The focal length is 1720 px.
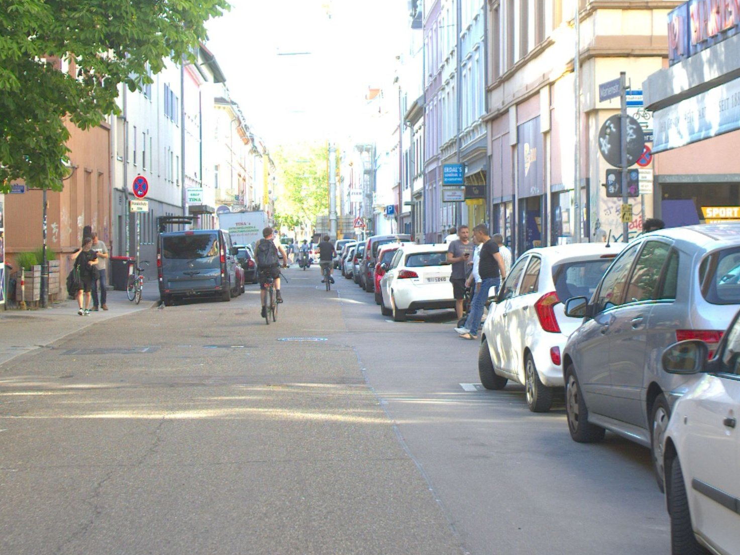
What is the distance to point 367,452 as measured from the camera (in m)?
12.5

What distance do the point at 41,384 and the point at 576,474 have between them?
8.64m

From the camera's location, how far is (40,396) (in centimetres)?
1734

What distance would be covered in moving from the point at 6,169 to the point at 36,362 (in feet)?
34.6

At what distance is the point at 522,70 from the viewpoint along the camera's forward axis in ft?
155

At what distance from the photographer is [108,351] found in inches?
948

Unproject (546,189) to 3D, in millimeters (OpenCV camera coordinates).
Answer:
(4261, -2106, 41577)

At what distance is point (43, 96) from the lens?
1218 inches

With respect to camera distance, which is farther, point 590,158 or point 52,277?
point 52,277

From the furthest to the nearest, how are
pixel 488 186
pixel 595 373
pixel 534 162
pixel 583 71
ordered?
pixel 488 186 → pixel 534 162 → pixel 583 71 → pixel 595 373

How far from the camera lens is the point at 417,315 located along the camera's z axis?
3374cm

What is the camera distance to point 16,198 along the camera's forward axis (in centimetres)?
3618

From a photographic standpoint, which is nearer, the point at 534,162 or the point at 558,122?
the point at 558,122

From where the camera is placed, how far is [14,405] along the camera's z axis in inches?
640

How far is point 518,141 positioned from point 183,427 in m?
34.1

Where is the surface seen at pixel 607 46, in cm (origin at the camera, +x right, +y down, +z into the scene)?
(448, -432, 3257)

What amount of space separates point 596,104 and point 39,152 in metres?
10.9

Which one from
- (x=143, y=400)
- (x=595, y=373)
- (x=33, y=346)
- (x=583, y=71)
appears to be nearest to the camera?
(x=595, y=373)

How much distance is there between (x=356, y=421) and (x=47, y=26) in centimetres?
1330

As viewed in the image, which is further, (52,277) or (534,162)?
(534,162)

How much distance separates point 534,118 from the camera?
144 feet

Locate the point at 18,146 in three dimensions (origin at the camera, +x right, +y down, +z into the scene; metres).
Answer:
(-6.47, -2.40, 31.52)

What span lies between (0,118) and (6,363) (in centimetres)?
1114
